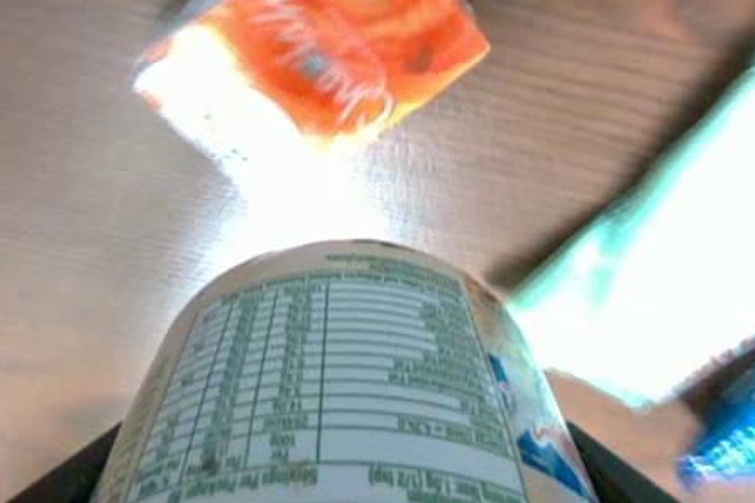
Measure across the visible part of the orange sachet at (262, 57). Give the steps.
Physical span ≈ 8.3 cm
Opposite edges: (141, 62), (488, 48)
Span in the image = √((488 − 141)² + (62 − 48)²) = 347 px
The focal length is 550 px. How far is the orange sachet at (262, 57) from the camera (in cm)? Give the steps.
Depth = focal length × physical span ÷ span in the image = 550 × 8.3 ÷ 347 = 13.2 cm
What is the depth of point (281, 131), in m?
0.14
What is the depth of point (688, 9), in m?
0.15
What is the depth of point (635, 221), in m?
0.17
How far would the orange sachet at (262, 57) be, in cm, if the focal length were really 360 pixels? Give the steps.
Depth = focal length × physical span ÷ span in the image = 360 × 8.3 ÷ 347 = 8.6 cm
